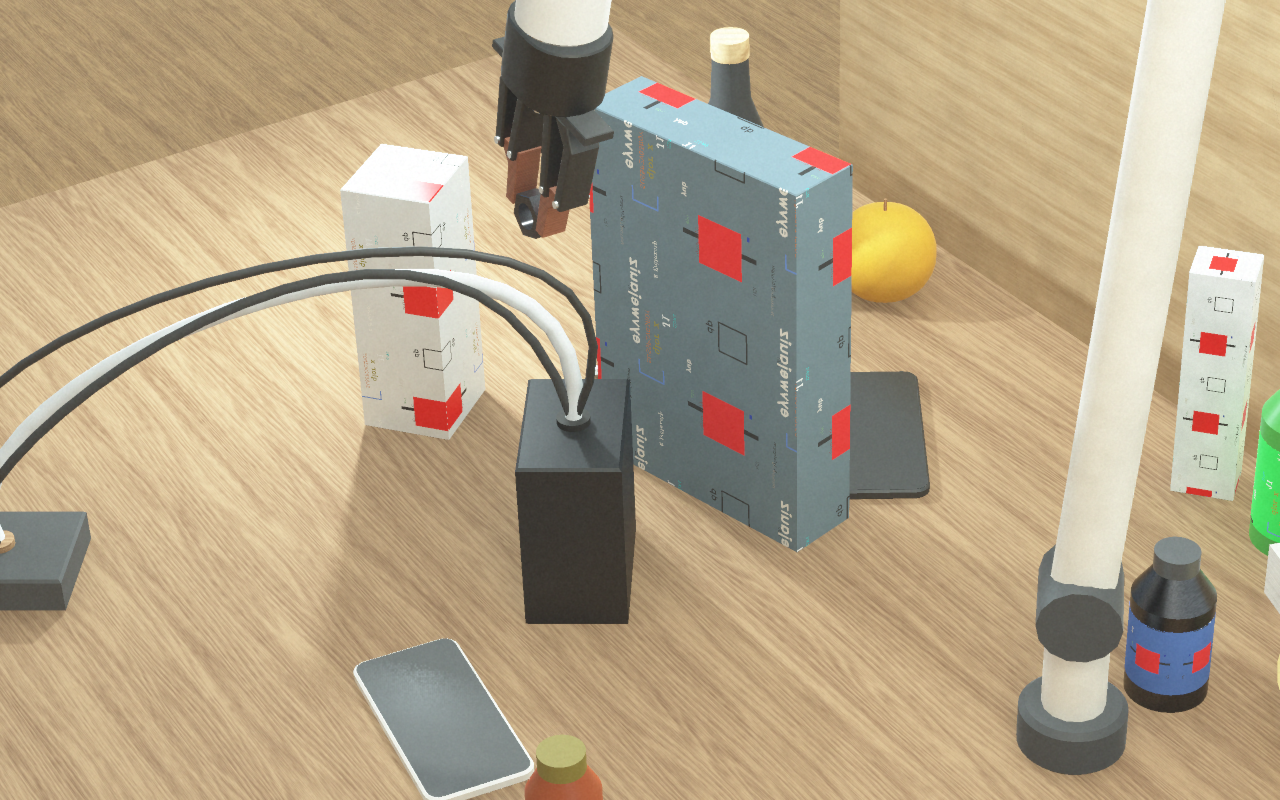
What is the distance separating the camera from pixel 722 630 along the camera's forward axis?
1.923 meters

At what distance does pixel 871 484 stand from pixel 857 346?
7.91 inches

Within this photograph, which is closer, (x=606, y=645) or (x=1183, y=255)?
(x=606, y=645)

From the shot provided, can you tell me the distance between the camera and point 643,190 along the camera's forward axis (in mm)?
1945

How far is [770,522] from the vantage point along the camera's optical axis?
6.566ft

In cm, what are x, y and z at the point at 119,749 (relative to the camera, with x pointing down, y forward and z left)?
(23.0, 184.0, 34.2)

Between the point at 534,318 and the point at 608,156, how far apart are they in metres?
0.154

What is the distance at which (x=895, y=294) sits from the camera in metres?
2.242

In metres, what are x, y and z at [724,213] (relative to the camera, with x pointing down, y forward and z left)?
(-0.126, 1.893, -0.057)

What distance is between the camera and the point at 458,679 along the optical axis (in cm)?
187.6

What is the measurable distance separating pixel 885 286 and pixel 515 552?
1.364 feet

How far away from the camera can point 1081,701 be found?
176.8cm

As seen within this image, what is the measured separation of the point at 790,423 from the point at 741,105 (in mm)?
351

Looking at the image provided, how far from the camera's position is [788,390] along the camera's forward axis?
1.924 m

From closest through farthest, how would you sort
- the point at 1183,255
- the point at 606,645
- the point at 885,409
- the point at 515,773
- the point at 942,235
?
the point at 515,773
the point at 606,645
the point at 885,409
the point at 1183,255
the point at 942,235

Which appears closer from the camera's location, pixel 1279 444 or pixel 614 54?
pixel 1279 444

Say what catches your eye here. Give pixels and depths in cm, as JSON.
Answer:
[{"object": "bottle", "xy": [1170, 630], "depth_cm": 179.8}, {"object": "box", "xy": [410, 324], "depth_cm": 207.9}]

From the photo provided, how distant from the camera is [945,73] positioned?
9.096 feet
